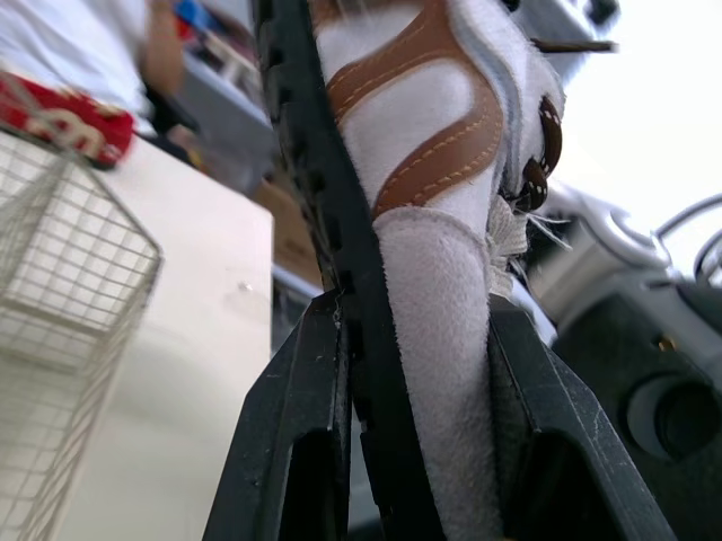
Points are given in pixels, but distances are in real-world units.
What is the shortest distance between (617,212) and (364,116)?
17.8 centimetres

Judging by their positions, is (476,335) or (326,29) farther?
(326,29)

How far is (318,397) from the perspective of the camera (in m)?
0.061

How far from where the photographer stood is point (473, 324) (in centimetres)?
7.0

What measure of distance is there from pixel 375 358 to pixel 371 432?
0.011 meters

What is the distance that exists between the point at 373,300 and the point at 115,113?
1.780ft

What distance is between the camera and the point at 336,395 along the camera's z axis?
6.2 centimetres

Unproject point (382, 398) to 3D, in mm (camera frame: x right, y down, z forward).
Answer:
(3, 21, 70)

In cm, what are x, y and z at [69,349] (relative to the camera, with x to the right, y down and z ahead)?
(-20.4, 5.7, 30.4)

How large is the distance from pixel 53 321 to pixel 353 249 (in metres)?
0.322

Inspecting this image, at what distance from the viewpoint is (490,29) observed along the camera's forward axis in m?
0.094

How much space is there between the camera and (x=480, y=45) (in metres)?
0.092

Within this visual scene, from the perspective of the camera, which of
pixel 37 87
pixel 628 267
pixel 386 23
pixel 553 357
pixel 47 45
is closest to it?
pixel 553 357

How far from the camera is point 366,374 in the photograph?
0.072m

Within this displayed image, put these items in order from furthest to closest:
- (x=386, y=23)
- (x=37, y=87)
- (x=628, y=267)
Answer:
(x=37, y=87) > (x=628, y=267) > (x=386, y=23)

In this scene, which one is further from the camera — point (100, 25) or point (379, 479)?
point (100, 25)

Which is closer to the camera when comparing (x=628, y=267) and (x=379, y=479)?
(x=379, y=479)

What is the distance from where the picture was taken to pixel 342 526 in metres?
0.059

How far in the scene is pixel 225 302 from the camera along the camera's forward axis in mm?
467

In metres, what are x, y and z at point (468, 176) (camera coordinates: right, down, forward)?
(0.019, -0.017, 0.082)

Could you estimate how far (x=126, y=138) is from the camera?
503 mm

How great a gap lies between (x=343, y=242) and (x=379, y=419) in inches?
1.23

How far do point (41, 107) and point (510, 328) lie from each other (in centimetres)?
54.2
